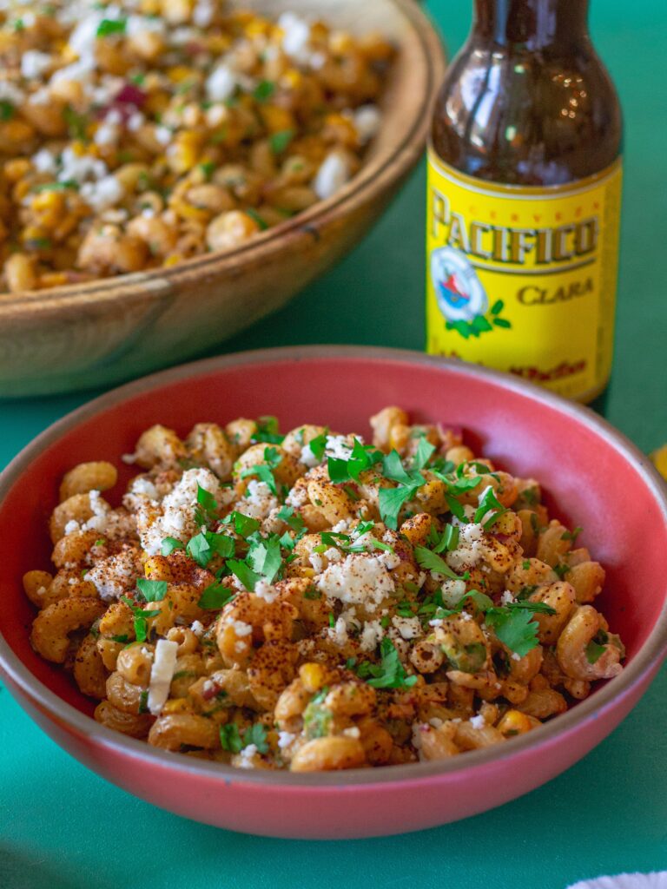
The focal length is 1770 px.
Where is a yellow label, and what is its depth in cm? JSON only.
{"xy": [524, 276], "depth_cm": 56.0}
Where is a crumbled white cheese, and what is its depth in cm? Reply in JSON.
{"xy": [357, 580], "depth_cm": 46.2}
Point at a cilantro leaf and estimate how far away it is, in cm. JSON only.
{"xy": [514, 628], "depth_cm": 46.9}
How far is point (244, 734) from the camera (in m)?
0.448
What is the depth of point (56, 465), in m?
0.539
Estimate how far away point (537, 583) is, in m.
0.488
